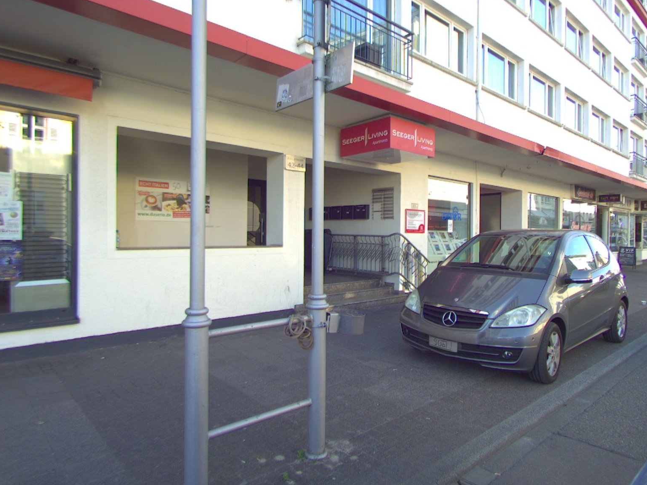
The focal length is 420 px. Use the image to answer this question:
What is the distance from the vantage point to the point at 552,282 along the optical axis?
14.5 feet

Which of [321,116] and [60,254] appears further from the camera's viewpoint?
[60,254]

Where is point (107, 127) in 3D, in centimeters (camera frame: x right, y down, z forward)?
(-266, -137, 526)

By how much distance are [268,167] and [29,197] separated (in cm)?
346

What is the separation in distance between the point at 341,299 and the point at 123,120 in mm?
4668

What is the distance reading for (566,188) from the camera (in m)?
14.9

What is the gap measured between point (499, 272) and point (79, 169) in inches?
198

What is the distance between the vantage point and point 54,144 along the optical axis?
16.7 feet

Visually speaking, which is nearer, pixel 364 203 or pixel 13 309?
pixel 13 309

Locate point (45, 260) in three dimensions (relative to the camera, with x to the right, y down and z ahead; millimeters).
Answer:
(-3255, 198, 5065)

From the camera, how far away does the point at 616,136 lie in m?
19.5

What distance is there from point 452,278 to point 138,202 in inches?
216

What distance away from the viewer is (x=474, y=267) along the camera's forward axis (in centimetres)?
502

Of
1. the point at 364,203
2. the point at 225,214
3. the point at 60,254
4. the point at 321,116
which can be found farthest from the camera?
the point at 364,203

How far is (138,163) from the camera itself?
24.5ft

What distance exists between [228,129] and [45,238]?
2.73 meters

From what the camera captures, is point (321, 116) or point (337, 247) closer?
point (321, 116)

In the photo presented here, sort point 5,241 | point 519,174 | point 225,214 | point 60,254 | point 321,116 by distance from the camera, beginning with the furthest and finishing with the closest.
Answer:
point 519,174
point 225,214
point 60,254
point 5,241
point 321,116

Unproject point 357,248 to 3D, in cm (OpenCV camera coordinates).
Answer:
(79, 12, 975)

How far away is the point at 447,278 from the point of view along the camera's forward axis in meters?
5.01

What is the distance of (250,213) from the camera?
354 inches

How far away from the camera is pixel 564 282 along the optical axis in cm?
452

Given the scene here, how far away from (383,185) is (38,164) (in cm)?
638
